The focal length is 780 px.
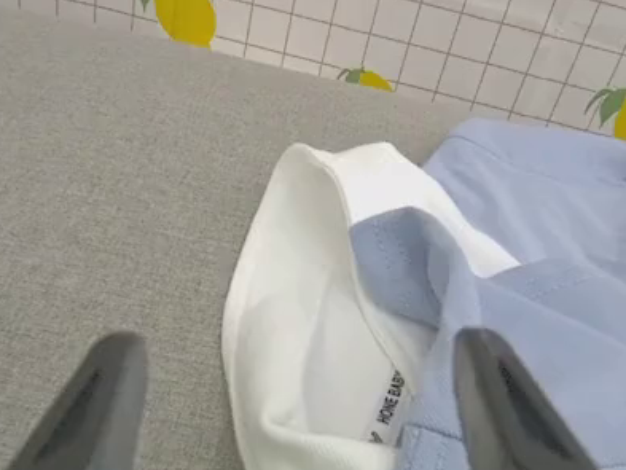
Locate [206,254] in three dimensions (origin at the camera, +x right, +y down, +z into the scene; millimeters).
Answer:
(-43, 7, 310)

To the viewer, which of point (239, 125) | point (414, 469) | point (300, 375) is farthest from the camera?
point (239, 125)

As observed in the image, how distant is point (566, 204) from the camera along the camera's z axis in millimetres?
393

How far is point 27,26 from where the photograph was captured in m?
0.488

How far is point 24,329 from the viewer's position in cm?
25.9

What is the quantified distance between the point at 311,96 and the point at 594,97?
652 millimetres

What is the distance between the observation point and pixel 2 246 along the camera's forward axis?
0.961 feet

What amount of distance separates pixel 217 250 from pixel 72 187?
0.073m

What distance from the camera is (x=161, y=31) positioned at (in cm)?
102.5

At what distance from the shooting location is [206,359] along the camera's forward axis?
0.264 metres

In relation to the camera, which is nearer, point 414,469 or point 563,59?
point 414,469

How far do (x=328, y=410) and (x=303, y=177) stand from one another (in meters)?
0.112

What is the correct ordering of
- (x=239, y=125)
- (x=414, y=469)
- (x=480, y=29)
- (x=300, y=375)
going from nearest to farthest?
(x=414, y=469) < (x=300, y=375) < (x=239, y=125) < (x=480, y=29)

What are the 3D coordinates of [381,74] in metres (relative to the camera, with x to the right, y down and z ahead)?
(0.084, -0.204, 1.019)

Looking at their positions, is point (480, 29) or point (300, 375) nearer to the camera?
point (300, 375)

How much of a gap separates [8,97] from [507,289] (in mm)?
264

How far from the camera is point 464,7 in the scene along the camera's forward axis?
0.969 m

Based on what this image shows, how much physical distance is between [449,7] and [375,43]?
3.87 inches

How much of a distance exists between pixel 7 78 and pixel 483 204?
255mm

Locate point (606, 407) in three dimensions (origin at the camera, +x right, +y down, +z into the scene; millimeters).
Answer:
(90, 53, 242)

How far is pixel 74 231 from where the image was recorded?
30.8 cm

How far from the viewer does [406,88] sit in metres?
1.030
